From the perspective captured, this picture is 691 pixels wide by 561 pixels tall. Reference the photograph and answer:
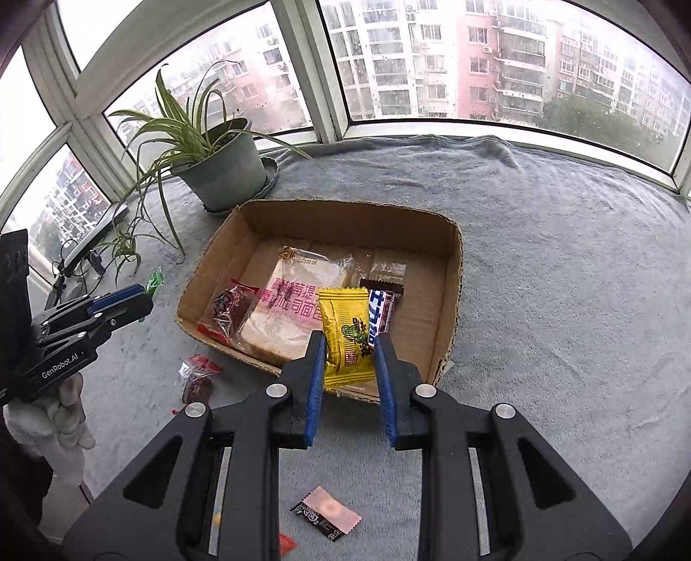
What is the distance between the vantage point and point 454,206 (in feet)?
1.031

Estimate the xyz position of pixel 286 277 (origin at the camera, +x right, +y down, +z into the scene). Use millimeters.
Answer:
(-58, 5, 256)

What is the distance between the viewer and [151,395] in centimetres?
25.4

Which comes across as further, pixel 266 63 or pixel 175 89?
pixel 175 89

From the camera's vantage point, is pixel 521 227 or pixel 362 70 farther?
pixel 362 70

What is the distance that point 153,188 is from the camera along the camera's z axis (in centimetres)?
60.1

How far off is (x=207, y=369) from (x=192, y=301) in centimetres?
7.6

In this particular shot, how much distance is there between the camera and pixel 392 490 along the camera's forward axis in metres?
0.165

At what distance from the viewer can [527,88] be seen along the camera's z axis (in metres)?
0.294

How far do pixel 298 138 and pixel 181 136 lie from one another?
239 millimetres

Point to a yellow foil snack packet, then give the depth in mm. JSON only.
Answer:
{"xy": [348, 338], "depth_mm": 117}

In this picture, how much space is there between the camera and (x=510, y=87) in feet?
1.003

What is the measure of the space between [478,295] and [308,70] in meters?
0.408

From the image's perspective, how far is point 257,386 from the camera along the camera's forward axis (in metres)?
0.242

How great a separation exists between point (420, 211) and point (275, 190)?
27.0 centimetres

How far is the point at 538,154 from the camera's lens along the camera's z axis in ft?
1.122

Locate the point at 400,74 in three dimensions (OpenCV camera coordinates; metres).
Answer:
(0.092, -0.337, 0.351)

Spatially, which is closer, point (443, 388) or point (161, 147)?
point (443, 388)
